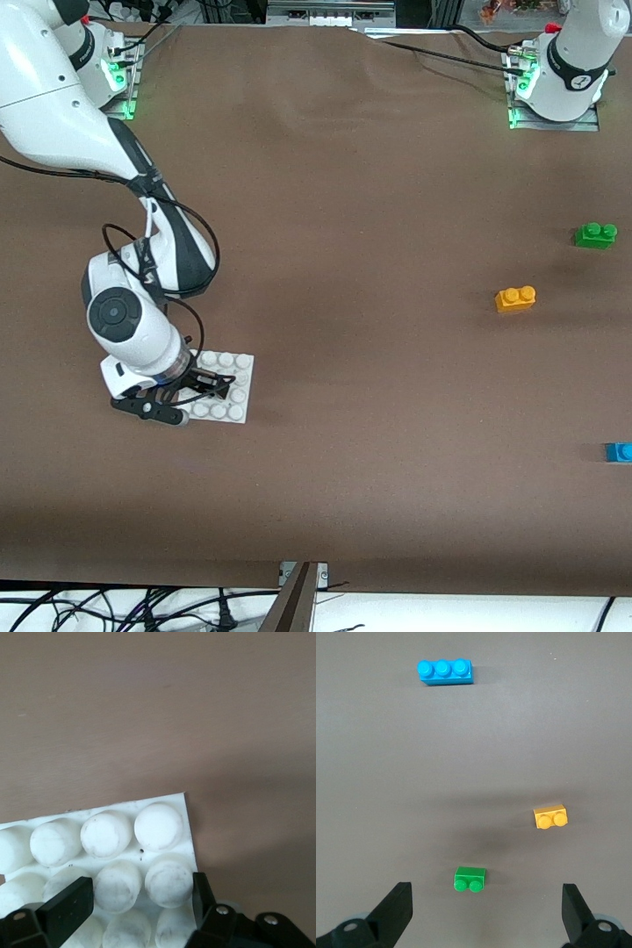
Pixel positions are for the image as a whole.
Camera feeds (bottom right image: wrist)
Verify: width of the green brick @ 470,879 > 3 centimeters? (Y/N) Y
